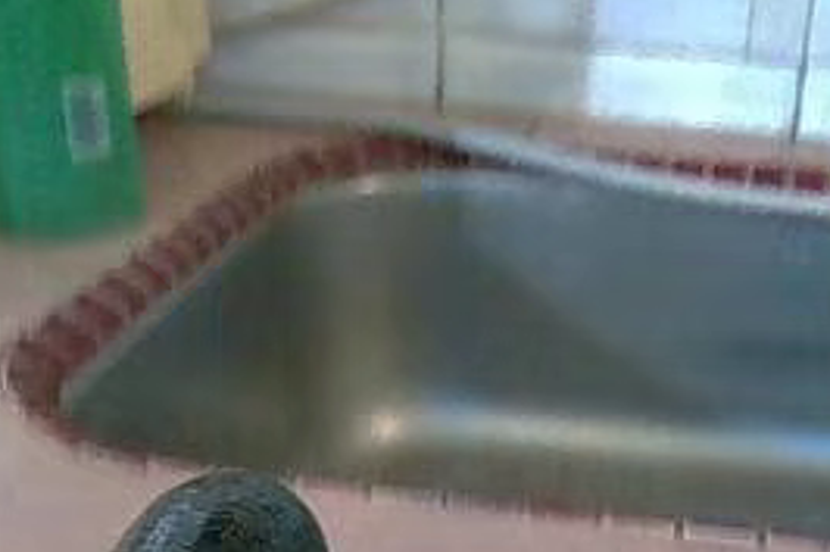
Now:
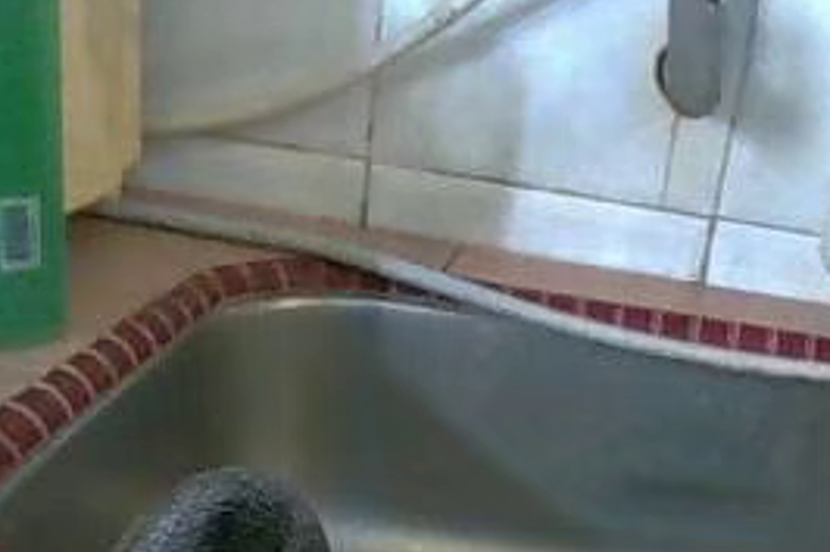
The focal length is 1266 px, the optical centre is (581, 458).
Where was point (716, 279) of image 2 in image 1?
[809, 125]
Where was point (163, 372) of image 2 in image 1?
[243, 258]
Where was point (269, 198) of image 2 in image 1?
[344, 83]
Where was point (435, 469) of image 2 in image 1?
[530, 346]
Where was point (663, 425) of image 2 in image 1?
[761, 283]
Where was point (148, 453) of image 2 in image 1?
[237, 340]
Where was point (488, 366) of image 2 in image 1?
[576, 235]
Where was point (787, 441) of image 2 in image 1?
out of view
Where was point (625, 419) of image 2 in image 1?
[721, 279]
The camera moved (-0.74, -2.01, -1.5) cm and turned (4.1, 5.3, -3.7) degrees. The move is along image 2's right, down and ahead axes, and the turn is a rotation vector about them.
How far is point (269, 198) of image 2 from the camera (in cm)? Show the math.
In image 1: (344, 83)
Lens distortion: small
Corrected for the turn = (344, 83) rotated by (-4.1, -5.3, 3.7) degrees = (248, 155)
Parallax in y = 155 - 198 = -43 px
Pixels from centre = 155 - 458 = -303 px
Depth = (focal length × move down - pixels from centre × move ahead) / parallax = (1266 × (-2.01) - (-303) × (-1.5)) / (-43) = (-2544.66 - 454.5) / (-43) = -2999.16 / (-43) = 69.7 cm
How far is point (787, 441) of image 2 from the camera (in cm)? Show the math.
In image 1: out of view, so can't triangulate
Depth ≈ 62.1 cm
